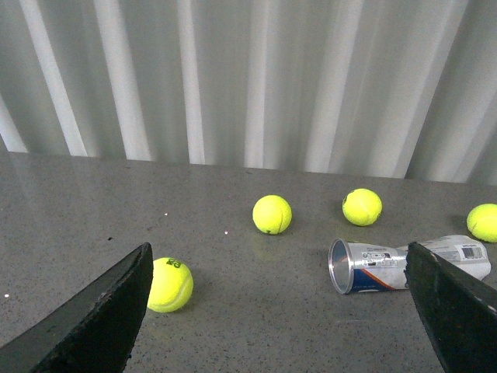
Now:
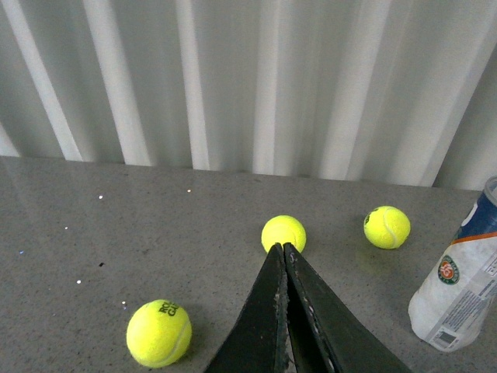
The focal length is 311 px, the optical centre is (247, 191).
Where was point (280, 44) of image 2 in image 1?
[268, 50]
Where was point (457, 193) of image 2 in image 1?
[426, 183]
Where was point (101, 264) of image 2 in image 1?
[109, 238]
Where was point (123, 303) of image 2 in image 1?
hidden
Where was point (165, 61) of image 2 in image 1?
[166, 64]
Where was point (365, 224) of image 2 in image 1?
[343, 205]
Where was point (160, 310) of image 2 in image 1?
[167, 263]
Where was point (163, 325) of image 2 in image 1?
[169, 274]
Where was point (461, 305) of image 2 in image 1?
hidden
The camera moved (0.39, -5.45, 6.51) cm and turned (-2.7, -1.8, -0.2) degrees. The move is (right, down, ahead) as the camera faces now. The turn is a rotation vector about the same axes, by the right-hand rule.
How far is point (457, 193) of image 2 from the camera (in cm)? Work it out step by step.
Match in image 1: (426, 183)
Lens distortion: small
With the camera's turn undone = (426, 183) rotated by (2.7, 1.8, 0.2) degrees = (440, 169)
Disparity in y = 169 - 193 = -24 px
Pixels from centre = 169 - 191 = -22 px
Depth = (focal length * move down - pixels from centre * move ahead) / disparity = (311 * (-5.45) - (-22) * 6.51) / (-24) = (-1694.95 - (-143.22)) / (-24) = -1551.73 / (-24) = 64.7 cm
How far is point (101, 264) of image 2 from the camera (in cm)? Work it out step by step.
Match in image 1: (109, 238)
Lens distortion: small
With the camera's turn undone = (109, 238) rotated by (2.7, 1.8, 0.2) degrees = (121, 222)
Disparity in y = 222 - 264 = -42 px
Pixels from centre = 222 - 191 = 31 px
Depth = (focal length * move down - pixels from centre * move ahead) / disparity = (311 * (-5.45) - 31 * 6.51) / (-42) = (-1694.95 - 201.81) / (-42) = -1896.76 / (-42) = 45.2 cm
